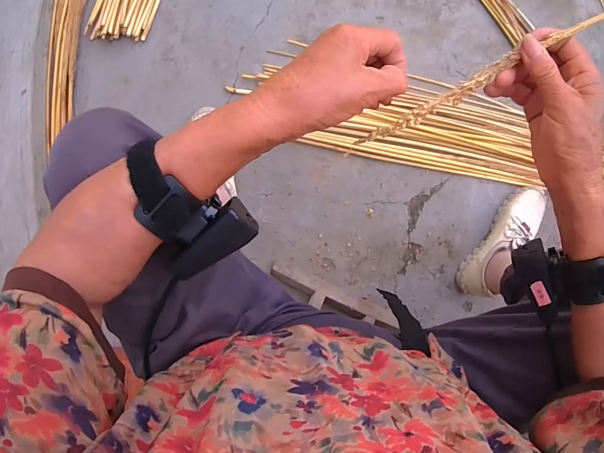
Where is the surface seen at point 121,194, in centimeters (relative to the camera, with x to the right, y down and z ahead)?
(-11.4, -1.7, 22.2)

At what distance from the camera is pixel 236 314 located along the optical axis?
38.2 centimetres

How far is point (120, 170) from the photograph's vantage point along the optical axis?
0.225m

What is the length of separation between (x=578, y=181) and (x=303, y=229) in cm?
52.7

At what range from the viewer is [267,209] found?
0.706 meters

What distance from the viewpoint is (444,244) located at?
27.23 inches

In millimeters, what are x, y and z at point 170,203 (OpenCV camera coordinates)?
(-82, -13, 231)

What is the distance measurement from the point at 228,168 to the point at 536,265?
245mm

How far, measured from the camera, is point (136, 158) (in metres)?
0.231

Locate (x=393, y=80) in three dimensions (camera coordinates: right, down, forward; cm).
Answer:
(5.9, -9.5, 23.3)

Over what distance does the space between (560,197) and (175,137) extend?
26.7 cm

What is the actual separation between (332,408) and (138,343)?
0.691 feet

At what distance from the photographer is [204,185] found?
239 millimetres

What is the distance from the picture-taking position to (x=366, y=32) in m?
0.229

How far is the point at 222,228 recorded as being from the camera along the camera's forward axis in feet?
0.878

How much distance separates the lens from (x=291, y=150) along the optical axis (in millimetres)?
686
